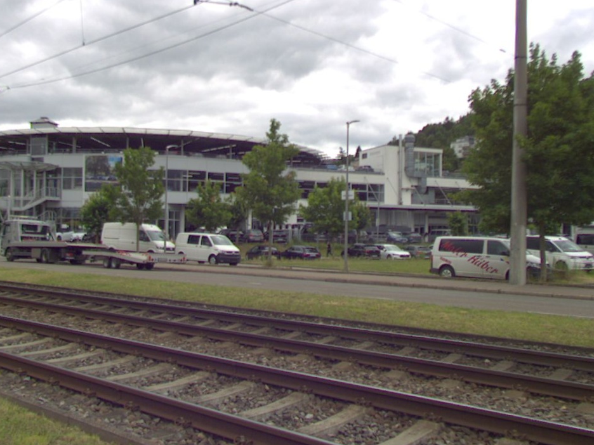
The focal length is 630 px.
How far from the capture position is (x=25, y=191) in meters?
69.0

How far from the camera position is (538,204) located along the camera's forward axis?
865 inches

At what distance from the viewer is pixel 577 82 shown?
22482 millimetres

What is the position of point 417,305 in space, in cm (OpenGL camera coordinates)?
(199, -135, -1080)

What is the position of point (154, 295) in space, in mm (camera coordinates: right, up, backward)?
(-3040, -1510, -13263)

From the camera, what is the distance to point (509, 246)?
26121 mm

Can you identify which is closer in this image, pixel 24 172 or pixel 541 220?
pixel 541 220

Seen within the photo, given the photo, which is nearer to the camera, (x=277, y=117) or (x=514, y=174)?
(x=514, y=174)

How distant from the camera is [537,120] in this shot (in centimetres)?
2215

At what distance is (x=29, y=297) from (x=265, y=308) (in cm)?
502

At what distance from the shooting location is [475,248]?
89.1 feet

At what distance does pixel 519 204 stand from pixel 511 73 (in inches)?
188

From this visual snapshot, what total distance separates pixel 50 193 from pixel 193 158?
16.0 meters

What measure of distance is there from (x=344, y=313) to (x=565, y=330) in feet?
10.7

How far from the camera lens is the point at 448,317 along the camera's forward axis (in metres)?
9.71

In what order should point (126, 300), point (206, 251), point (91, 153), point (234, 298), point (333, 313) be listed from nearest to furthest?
point (333, 313) < point (234, 298) < point (126, 300) < point (206, 251) < point (91, 153)

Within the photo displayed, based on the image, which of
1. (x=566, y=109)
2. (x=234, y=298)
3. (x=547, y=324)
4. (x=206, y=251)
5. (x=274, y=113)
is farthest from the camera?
(x=206, y=251)

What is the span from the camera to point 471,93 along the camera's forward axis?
77.4ft

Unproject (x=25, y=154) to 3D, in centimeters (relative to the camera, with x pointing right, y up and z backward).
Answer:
(-3067, 746, -6913)

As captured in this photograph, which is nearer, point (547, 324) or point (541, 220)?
point (547, 324)

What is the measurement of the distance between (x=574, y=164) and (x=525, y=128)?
3017 mm

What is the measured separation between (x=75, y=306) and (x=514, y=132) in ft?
53.5

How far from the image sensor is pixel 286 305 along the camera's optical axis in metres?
11.2
